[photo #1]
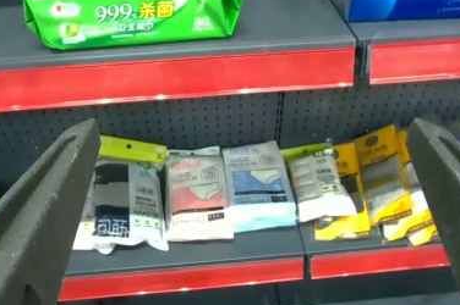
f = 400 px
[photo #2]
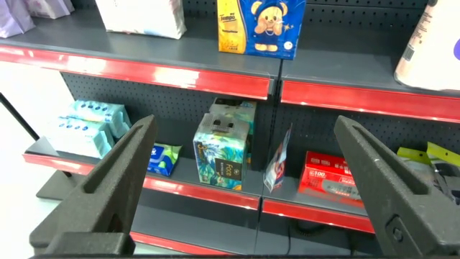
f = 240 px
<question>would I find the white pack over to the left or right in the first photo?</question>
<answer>right</answer>
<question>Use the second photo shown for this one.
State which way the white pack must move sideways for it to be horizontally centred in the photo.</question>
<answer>right</answer>
